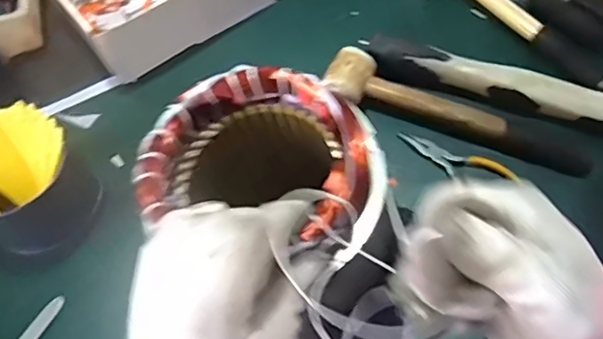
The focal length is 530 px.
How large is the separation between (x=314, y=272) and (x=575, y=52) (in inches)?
16.34

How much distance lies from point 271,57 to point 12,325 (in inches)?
14.25

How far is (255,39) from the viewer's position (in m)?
0.64

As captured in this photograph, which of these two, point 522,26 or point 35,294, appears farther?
point 522,26

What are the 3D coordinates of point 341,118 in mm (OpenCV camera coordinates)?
(26, -32, 332)

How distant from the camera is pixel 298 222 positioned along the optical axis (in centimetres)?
28.9

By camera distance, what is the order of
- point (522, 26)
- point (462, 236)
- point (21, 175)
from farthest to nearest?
1. point (522, 26)
2. point (21, 175)
3. point (462, 236)

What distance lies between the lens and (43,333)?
1.580 ft

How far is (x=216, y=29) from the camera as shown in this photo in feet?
2.11

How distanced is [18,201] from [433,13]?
1.553ft

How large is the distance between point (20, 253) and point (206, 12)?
1.039 feet

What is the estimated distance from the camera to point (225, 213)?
0.937 ft

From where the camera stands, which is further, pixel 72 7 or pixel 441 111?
pixel 72 7

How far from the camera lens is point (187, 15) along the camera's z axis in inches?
24.64

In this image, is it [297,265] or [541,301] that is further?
[297,265]

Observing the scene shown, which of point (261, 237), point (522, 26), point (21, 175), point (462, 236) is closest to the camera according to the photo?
point (462, 236)

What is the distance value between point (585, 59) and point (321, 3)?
1.013ft

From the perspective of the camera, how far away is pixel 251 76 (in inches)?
13.85

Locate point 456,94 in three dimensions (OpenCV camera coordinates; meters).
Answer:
(0.160, -0.077, 0.533)

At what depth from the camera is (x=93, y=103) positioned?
1.981ft

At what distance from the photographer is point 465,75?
51.5 centimetres

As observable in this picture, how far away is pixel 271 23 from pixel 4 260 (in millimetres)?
367

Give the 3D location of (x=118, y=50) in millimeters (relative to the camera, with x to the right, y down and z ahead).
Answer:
(-198, -132, 601)
